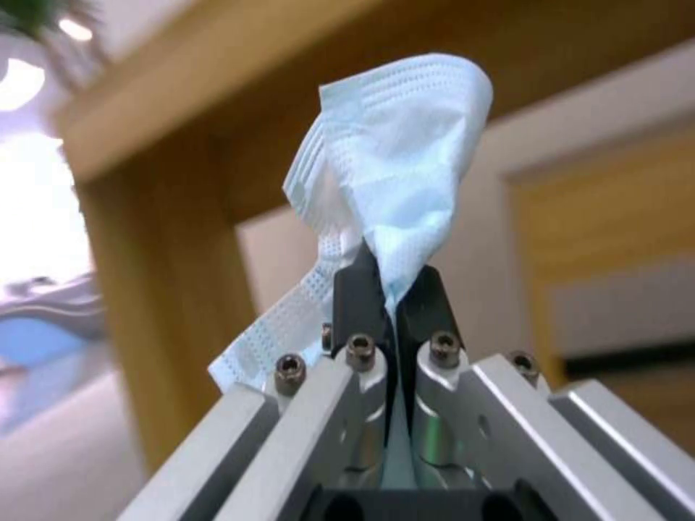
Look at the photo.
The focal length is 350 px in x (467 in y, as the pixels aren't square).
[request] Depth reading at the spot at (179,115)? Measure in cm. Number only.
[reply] 46.0
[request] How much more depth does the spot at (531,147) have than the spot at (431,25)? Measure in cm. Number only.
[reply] 42.6
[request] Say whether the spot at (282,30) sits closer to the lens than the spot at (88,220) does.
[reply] Yes.
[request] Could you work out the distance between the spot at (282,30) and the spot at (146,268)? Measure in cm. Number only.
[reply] 46.7
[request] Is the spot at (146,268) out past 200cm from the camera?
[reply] No.
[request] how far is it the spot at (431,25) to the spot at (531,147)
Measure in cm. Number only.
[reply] 55.8
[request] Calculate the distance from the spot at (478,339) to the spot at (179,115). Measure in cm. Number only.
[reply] 89.0
